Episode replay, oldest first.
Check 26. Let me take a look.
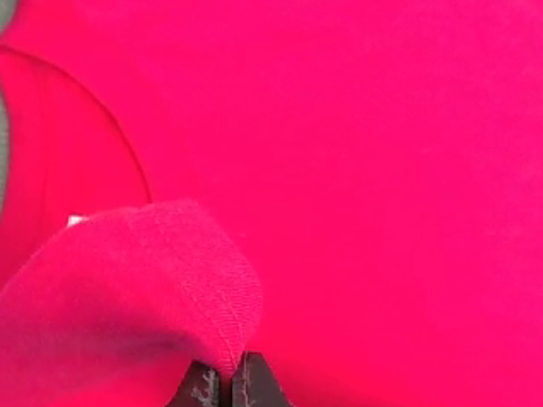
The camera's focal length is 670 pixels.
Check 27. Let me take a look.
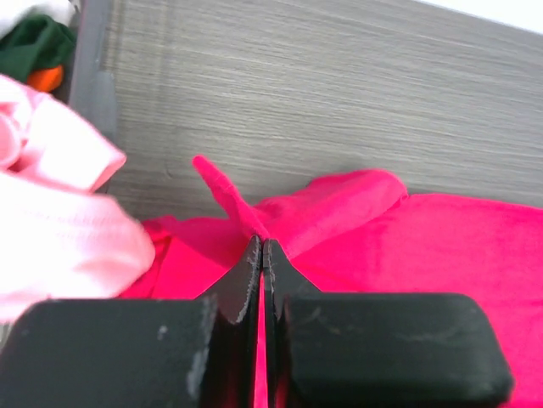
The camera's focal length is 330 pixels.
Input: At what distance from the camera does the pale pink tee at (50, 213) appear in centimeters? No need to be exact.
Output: Around 16 cm.
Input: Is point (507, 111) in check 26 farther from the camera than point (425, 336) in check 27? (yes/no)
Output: Yes.
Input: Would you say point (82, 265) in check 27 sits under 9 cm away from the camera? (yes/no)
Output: No.
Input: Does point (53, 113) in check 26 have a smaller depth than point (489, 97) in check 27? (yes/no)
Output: Yes.
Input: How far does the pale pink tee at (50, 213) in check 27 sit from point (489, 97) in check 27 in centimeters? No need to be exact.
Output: Around 43 cm.
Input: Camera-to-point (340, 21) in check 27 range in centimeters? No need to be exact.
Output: Around 34 cm.
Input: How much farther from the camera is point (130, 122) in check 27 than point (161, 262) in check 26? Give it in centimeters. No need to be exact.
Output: 13 cm.
